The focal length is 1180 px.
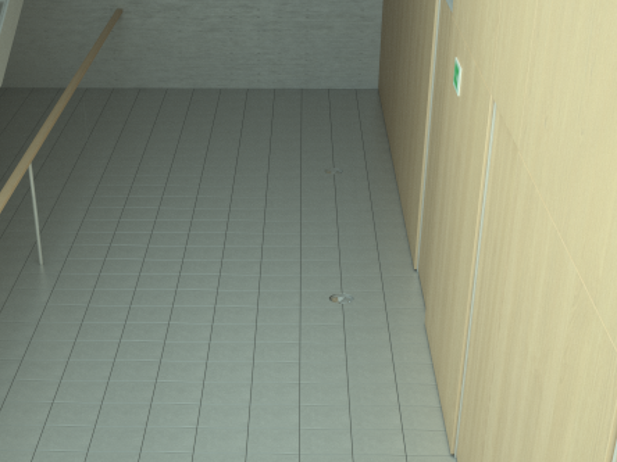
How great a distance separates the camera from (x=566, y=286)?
14.5ft

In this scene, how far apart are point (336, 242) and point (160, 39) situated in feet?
18.5

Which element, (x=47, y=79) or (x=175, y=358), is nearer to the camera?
(x=175, y=358)

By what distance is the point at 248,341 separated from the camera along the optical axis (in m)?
8.68

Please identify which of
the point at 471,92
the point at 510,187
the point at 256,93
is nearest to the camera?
the point at 510,187

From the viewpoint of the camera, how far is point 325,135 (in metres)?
13.7

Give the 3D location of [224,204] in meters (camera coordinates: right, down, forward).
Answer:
(-0.77, -0.22, 11.53)

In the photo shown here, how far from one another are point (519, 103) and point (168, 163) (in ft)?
24.4

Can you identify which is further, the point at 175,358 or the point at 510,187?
the point at 175,358

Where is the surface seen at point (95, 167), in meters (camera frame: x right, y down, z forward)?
(-2.13, -0.60, 12.57)

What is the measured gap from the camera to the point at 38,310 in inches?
361

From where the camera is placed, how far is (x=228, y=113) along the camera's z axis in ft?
47.6

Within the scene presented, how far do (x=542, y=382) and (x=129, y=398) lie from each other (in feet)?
12.5

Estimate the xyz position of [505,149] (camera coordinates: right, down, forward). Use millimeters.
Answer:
(932, -354, 6135)

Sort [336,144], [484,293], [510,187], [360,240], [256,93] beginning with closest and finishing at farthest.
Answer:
[510,187], [484,293], [360,240], [336,144], [256,93]

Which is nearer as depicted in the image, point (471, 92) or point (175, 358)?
point (471, 92)

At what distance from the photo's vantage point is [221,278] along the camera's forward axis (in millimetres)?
9828

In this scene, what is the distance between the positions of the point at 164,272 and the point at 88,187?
92.2 inches

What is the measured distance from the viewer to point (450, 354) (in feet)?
24.4

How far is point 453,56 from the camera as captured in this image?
815 cm

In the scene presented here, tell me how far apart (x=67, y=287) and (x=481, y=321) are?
4181 mm

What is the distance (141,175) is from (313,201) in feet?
6.04

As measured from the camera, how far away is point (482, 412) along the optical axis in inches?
246
